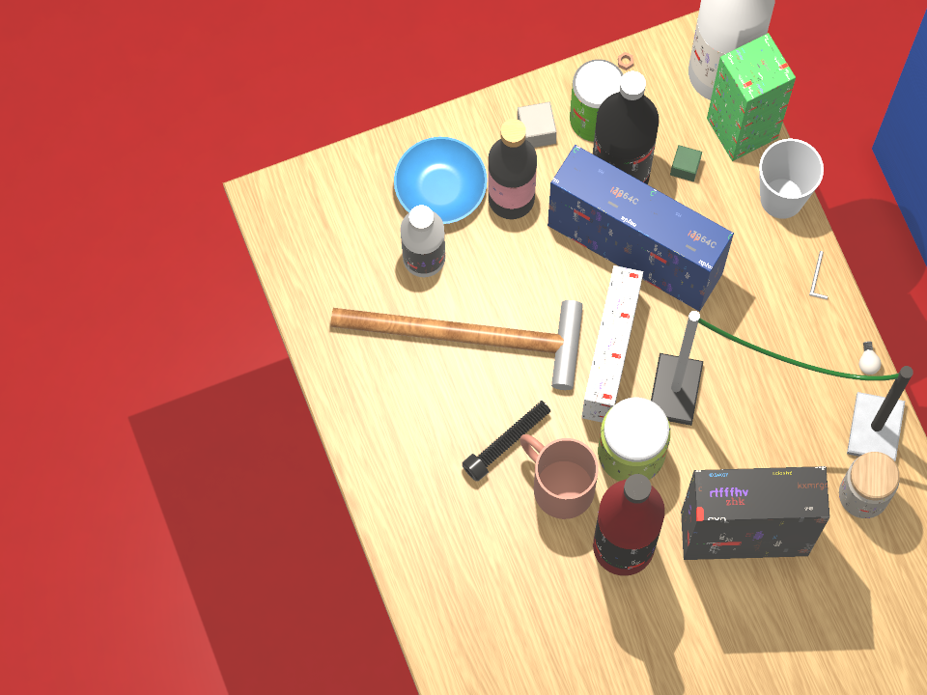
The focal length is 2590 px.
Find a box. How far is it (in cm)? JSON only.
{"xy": [750, 97], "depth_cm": 313.8}
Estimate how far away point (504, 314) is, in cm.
327.3
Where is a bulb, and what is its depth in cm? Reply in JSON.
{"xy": [869, 360], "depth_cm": 322.3}
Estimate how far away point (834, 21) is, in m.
4.349
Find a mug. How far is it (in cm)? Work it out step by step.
Location: (562, 475)
Opposite edges: (555, 440), (576, 516)
Apparent size = √((576 - 555)² + (516 - 440)²) = 79 px
Physical size ≈ 10.0 cm
Depth = focal length × physical size / apparent size = 2590 × 10.0 / 79 = 327.8 cm
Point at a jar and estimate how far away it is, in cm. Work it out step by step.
Location: (633, 439)
Opposite edges: (600, 434), (667, 445)
Apparent size = √((667 - 600)² + (445 - 434)²) = 68 px
Physical size ≈ 8.2 cm
Depth = focal length × physical size / apparent size = 2590 × 8.2 / 68 = 312.3 cm
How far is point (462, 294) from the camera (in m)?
3.280
